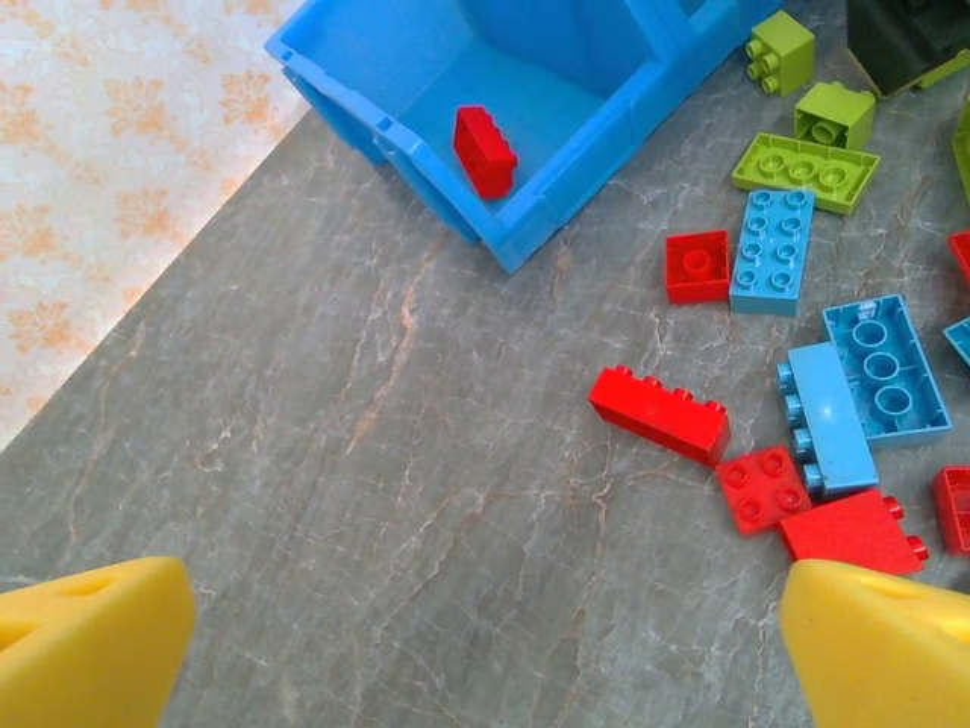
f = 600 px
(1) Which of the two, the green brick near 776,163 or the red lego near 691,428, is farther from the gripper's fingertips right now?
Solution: The green brick
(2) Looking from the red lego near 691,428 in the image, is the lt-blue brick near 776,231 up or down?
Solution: Up
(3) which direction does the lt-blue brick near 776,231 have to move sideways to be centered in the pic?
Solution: Left
